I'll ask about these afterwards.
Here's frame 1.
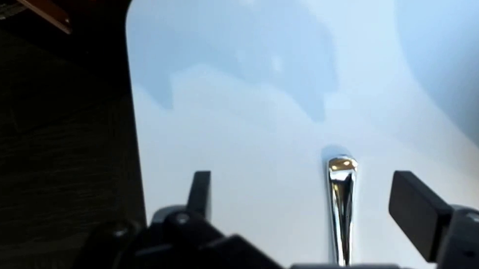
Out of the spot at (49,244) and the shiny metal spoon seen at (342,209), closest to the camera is the shiny metal spoon seen at (342,209).
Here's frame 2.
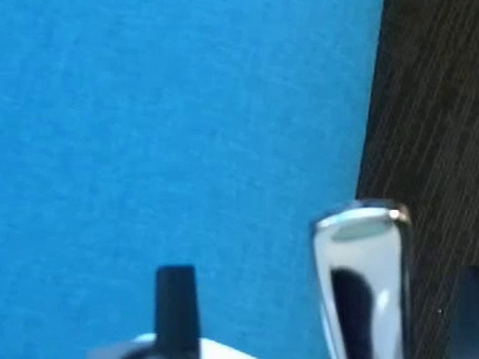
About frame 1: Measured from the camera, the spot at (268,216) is 0.212 metres away.
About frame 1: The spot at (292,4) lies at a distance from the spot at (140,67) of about 0.100 metres.
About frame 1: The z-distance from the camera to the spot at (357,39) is 0.217 metres.
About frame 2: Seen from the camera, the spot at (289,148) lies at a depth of 0.455 metres.
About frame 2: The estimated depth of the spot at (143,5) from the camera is 0.466 metres.
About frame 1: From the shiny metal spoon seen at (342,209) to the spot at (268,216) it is 0.043 metres.
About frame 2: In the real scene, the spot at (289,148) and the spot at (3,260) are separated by 0.157 metres, point to point.
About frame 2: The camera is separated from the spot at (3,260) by 0.412 metres.
